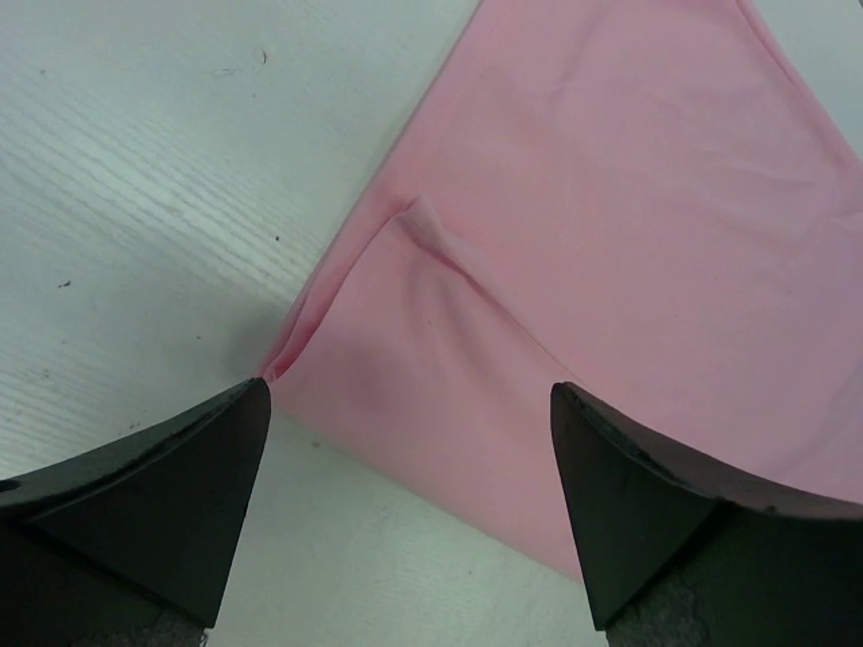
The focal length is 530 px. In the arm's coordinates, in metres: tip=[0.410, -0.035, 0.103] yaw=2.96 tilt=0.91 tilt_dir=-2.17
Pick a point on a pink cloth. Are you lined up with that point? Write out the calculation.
Pink cloth: pixel (634, 228)
Where the gripper would land if it went straight down: (325, 354)
Offset right in the image ≈ 0.174 m
Offset up in the image ≈ 0.062 m
Image right, in the arm's axes = (cos(yaw), sin(yaw)) = (cos(2.96), sin(2.96)) = (-0.984, 0.181)
Image up, in the arm's axes = (-sin(yaw), cos(yaw)) = (-0.181, -0.984)
Move = offset right * image right + offset up * image up = 0.174 * (-0.984, 0.181) + 0.062 * (-0.181, -0.984) = (-0.182, -0.030) m
Target = tip + move = (0.410, -0.035) + (-0.182, -0.030) = (0.228, -0.065) m
Length of the move = sqrt((-0.182)^2 + (-0.030)^2) = 0.184 m
Lined up (within 0.02 m)? 0.184 >= 0.02, so no
